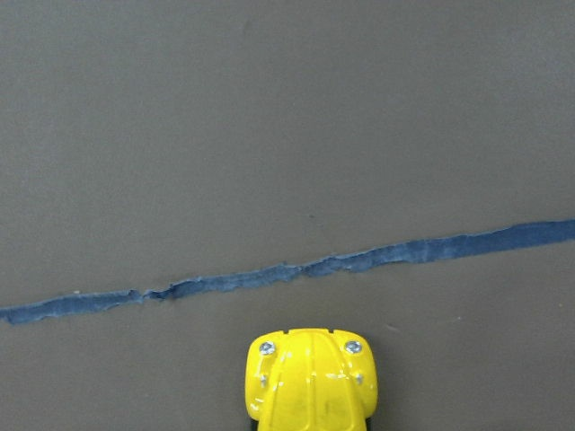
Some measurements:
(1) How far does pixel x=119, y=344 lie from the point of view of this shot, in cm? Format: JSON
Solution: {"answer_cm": 17.3}
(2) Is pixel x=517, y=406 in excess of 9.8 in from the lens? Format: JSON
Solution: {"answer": false}
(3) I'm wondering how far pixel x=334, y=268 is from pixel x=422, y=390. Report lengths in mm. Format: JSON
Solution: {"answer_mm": 60}
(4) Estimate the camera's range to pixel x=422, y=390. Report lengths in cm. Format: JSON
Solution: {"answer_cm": 16.9}
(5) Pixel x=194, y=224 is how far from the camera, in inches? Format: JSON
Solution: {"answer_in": 6.9}
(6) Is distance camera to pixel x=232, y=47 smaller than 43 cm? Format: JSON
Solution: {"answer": true}
